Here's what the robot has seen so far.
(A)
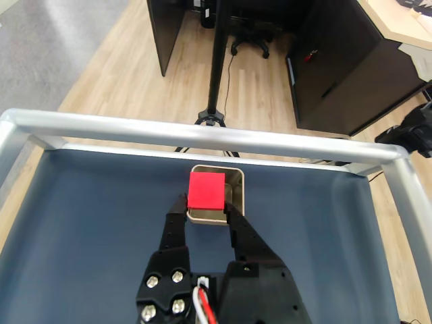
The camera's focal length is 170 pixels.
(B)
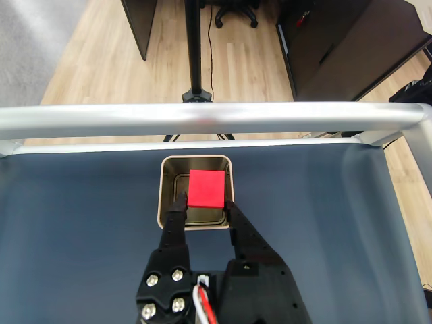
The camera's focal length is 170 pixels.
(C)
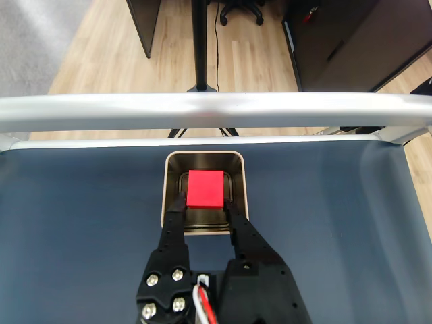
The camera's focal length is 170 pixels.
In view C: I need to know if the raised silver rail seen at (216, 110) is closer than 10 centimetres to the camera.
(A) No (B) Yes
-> A
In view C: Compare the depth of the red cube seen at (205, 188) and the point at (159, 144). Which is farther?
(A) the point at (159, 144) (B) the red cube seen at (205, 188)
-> A
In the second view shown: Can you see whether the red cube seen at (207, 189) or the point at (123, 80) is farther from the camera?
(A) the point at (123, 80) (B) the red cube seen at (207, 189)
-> A
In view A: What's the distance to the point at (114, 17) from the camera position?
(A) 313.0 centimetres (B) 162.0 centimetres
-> B
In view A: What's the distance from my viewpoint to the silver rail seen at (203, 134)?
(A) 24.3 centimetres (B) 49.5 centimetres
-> A
